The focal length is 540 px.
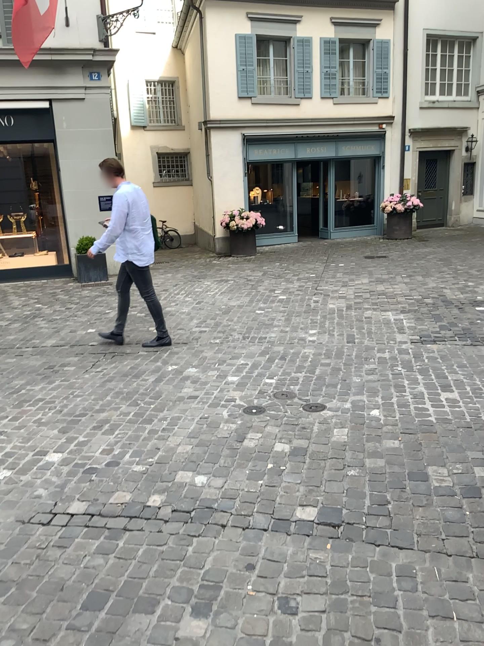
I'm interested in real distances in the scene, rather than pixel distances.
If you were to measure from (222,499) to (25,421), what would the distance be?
1758mm

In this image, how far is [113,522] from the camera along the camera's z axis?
2.63 meters

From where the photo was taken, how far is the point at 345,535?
2.45 m

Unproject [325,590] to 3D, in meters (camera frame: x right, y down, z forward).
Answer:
(0.33, 1.08, 2.12)

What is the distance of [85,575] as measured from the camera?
7.41 ft

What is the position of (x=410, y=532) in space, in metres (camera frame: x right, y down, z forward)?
(0.77, 0.98, 2.44)

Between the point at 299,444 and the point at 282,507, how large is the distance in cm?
62

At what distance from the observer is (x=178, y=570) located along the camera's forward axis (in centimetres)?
227

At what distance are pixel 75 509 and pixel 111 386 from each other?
167 centimetres

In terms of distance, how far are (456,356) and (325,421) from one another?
173 cm

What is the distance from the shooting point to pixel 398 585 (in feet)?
6.98

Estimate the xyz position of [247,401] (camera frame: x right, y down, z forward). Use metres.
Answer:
(0.04, 0.62, 3.93)

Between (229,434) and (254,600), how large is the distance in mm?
1414

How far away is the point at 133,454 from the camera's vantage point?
3.26m

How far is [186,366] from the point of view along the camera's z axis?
476cm

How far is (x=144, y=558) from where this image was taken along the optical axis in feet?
7.75

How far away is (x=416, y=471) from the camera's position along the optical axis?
114 inches
